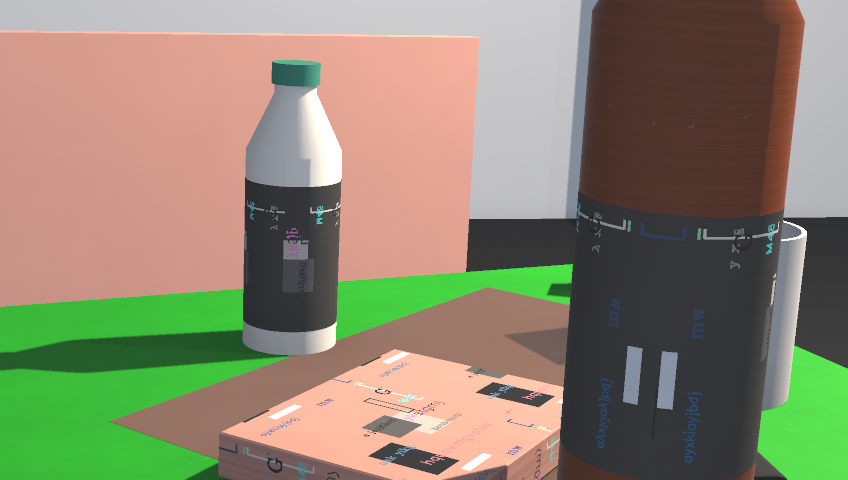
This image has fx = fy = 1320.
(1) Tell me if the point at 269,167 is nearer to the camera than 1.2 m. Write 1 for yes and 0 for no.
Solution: 1
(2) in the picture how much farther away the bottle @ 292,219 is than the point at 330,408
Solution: about 0.133 m
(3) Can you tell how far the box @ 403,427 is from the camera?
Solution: about 0.648 m
